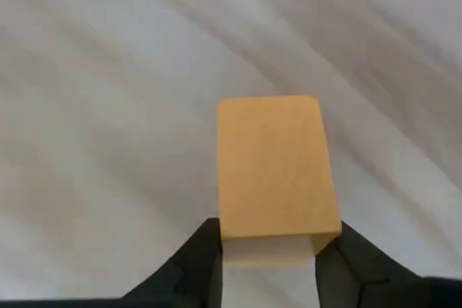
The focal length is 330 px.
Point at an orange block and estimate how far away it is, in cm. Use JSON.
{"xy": [276, 169], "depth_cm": 8.7}
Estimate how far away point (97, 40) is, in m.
0.114
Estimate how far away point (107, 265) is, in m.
0.138
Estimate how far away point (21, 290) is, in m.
0.143
